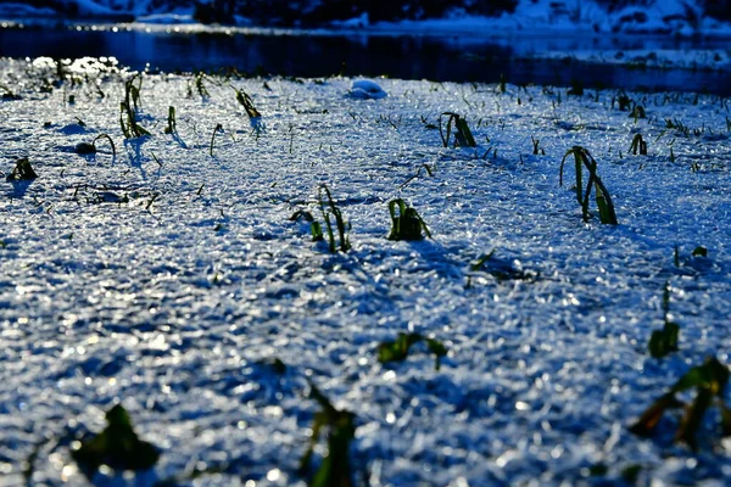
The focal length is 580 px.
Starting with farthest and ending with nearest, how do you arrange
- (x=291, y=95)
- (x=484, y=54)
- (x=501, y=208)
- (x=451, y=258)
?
(x=484, y=54)
(x=291, y=95)
(x=501, y=208)
(x=451, y=258)

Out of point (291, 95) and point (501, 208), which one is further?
point (291, 95)

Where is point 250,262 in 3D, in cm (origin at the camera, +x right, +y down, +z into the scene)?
(-38, 6, 190)

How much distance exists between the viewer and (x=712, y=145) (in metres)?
4.07

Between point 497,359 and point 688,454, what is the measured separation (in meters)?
0.43

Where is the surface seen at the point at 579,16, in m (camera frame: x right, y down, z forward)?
(20.03, -21.29, 53.88)

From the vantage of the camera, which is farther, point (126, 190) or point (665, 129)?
point (665, 129)

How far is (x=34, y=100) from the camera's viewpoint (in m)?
5.55

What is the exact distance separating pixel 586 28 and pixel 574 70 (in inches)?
1728

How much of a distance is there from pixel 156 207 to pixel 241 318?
3.71 ft

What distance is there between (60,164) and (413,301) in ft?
7.90

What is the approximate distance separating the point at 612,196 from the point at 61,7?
6660 centimetres

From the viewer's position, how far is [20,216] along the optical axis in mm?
2301

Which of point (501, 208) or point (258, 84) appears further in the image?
point (258, 84)

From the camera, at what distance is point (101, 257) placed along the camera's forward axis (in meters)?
1.90

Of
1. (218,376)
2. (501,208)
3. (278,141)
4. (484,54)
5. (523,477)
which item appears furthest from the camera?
(484,54)

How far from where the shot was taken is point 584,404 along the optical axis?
1191 mm

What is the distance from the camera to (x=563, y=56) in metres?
16.7

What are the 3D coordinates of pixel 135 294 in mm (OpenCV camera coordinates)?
(-666, 147, 1667)

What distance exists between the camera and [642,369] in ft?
4.31

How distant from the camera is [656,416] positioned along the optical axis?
3.61 feet

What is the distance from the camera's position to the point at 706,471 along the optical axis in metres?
1.02

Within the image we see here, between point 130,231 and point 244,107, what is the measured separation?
128 inches
